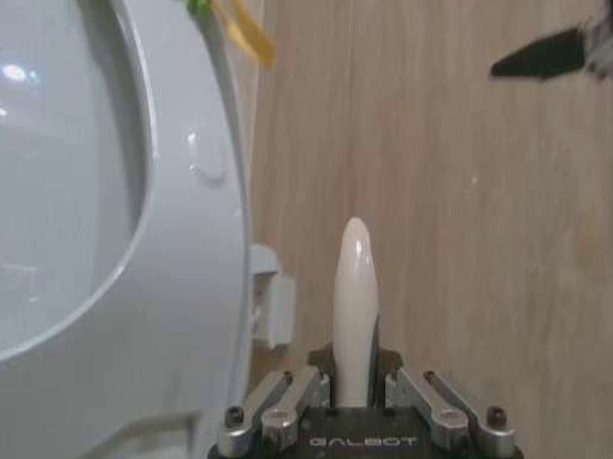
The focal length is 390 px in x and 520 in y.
closest to cam between point <523, 158> and the toilet brush at pixel <354, 306>? Reply in plain English. the toilet brush at pixel <354, 306>
Point <4, 101> closer than 200 mm to the lens? no
does point <369, 152> exceed 1000 mm in distance from the camera no
Work out which of point <390, 392> and point <202, 306> is closer to the camera. Reply in plain English. Point <390, 392> is in front.
From where this photo was taken, how far away is point <10, 451>? Roughly is fine. Reply in plain English. The depth is 242 mm.
I'd like the distance from the camera to point <276, 103>. Roughly is fine. Reply in plain English. Depth: 785 mm.
Measure point <10, 451> to the toilet brush at pixel <354, 306>, straight line. Roughly is fine. Reply in plain English. Looks like 217 mm.
